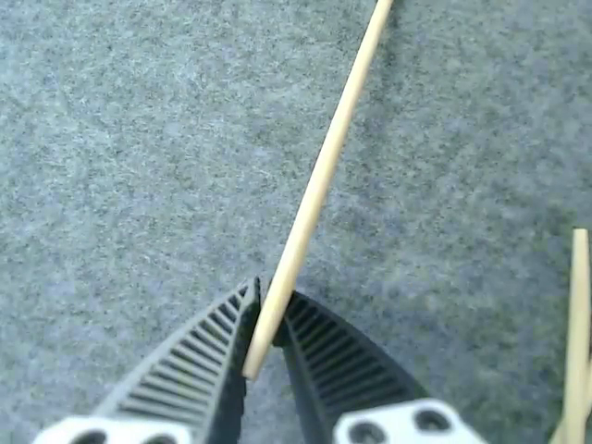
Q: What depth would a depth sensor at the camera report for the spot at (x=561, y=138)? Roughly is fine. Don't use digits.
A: Sixteen centimetres
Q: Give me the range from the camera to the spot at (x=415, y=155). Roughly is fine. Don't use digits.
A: Sixteen centimetres
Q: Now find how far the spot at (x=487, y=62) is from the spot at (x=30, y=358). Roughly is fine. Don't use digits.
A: Twenty-one centimetres
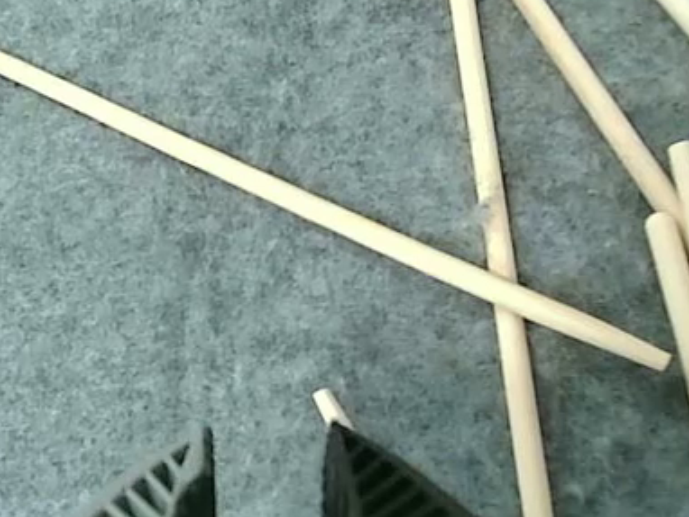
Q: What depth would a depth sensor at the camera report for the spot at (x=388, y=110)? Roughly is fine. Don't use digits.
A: Twenty centimetres
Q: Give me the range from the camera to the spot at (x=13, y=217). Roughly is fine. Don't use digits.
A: Twenty centimetres
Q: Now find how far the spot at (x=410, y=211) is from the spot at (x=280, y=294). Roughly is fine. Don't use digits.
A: Three centimetres
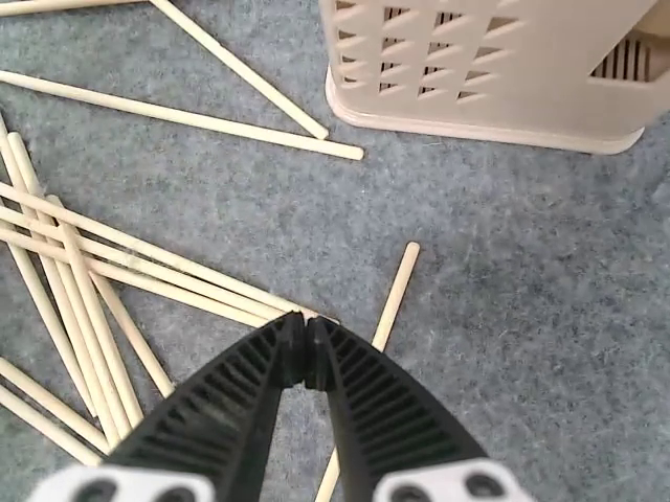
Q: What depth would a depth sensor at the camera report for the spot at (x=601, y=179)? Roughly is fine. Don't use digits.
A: Twenty-one centimetres
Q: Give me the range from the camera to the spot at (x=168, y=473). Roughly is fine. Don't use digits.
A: Eight centimetres
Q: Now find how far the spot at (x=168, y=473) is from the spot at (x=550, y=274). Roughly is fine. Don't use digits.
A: Eighteen centimetres
